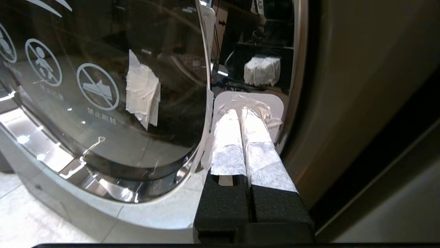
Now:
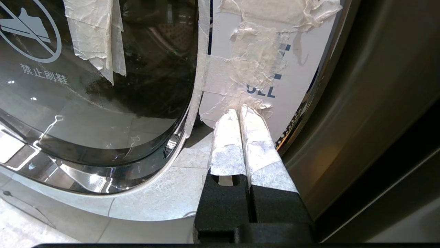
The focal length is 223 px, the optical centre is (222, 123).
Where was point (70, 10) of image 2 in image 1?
[129, 86]
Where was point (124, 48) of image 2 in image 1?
[158, 109]
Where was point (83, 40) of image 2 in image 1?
[133, 102]
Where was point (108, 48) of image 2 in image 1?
[148, 110]
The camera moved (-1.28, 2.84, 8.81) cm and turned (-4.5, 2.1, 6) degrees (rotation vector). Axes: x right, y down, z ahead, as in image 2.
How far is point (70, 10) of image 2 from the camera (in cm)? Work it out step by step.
Same point in image 1: (129, 86)
Lens distortion: small
Corrected for the turn = (129, 86) rotated by (4.5, -2.1, -6) degrees = (113, 78)
Disparity in y = 78 - 10 = 68 px
Pixels from centre = 78 - 123 = -45 px
Depth = (focal length * move down - pixels from centre * move ahead) / disparity = (223 * 2.84 - (-45) * 8.81) / 68 = (633.32 - (-396.45)) / 68 = 1029.77 / 68 = 15.1 cm
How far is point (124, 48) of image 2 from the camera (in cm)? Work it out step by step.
Same point in image 1: (158, 109)
Lens distortion: small
Corrected for the turn = (158, 109) rotated by (4.5, -2.1, -6) degrees = (147, 98)
Disparity in y = 98 - 48 = 50 px
Pixels from centre = 98 - 123 = -25 px
Depth = (focal length * move down - pixels from centre * move ahead) / disparity = (223 * 2.84 - (-25) * 8.81) / 50 = (633.32 - (-220.25)) / 50 = 853.57 / 50 = 17.1 cm
